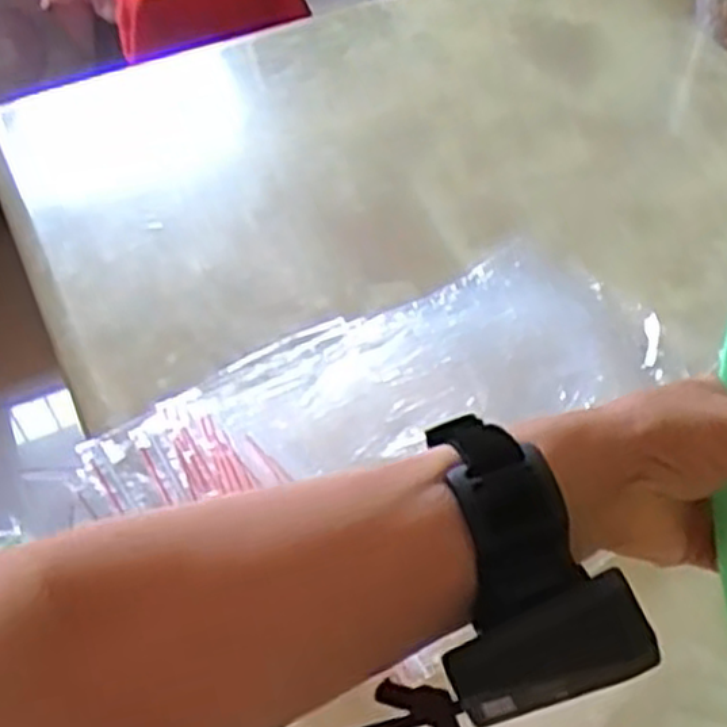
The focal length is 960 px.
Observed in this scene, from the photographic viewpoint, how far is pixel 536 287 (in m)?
0.645

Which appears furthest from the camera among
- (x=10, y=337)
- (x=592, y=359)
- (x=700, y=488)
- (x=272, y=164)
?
(x=10, y=337)

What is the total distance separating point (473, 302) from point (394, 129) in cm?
23.4

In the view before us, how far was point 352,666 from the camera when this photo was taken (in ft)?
1.096

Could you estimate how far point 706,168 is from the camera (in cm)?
78.2

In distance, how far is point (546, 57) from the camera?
0.890 meters

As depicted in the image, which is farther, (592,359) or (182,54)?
(182,54)

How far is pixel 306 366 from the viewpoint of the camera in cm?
62.8

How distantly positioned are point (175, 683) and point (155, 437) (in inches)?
12.11

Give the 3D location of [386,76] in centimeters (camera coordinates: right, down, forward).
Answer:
(2.3, -26.0, 86.6)

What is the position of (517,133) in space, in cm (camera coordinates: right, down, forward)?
(13.6, -20.1, 82.4)

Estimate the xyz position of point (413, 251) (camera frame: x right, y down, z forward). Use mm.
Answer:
(39, -83, 709)

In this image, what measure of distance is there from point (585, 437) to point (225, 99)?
0.763 m

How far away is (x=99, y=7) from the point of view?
4.216 ft

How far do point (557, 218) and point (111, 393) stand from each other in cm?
34.4

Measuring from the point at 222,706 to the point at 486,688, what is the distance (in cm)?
8.8

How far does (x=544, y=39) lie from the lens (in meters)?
0.907

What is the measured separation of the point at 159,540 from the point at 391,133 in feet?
1.813

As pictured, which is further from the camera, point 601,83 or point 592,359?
point 601,83

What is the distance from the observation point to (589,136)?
808 mm

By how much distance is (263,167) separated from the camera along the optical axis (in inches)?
31.98

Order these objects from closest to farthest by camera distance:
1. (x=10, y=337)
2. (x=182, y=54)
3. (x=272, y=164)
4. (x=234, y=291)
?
(x=234, y=291), (x=272, y=164), (x=182, y=54), (x=10, y=337)
